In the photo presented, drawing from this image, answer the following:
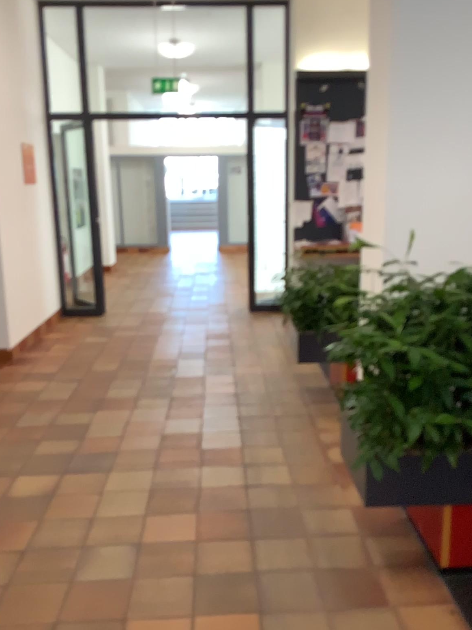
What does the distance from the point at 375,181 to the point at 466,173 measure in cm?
47

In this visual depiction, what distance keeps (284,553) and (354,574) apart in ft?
1.04

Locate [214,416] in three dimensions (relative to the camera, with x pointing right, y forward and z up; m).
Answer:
(-0.14, 4.30, -0.69)

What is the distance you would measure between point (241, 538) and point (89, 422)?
1.72m

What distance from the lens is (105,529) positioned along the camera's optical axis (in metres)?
2.99

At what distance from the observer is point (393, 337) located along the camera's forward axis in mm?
2539

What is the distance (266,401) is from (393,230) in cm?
173

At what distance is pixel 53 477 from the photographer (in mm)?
3508

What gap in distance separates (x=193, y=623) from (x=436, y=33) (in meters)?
2.88

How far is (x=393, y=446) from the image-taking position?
244 centimetres

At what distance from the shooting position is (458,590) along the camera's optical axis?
2.51 meters

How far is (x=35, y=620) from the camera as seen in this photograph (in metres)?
2.39

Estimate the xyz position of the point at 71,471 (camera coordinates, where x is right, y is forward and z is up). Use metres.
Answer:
(-0.92, 3.58, -0.87)

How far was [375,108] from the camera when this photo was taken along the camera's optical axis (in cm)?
322

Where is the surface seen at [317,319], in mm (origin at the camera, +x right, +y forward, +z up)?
(578, 4468, -28)

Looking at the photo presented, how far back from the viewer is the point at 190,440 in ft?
12.9

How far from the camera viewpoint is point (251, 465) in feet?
11.8
